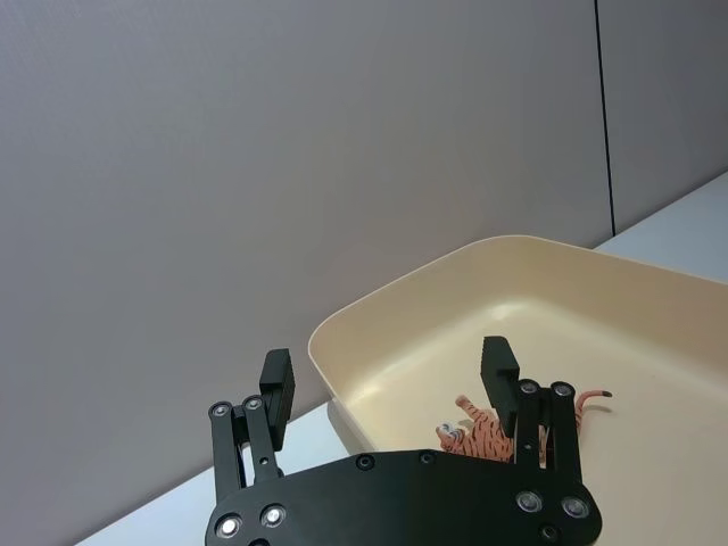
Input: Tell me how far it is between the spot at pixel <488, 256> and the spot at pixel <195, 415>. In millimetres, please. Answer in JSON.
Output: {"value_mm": 307}
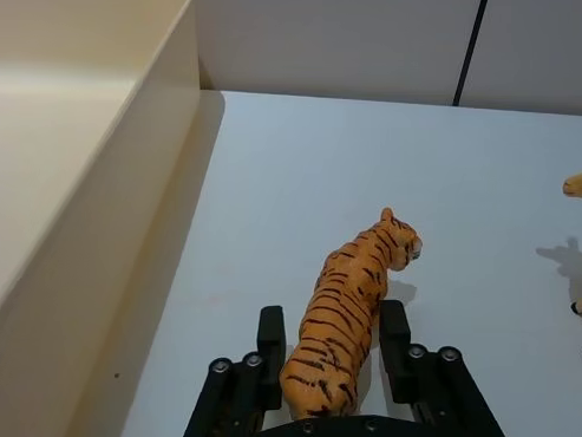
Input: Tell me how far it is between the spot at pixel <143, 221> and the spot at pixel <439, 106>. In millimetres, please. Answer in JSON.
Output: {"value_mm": 219}
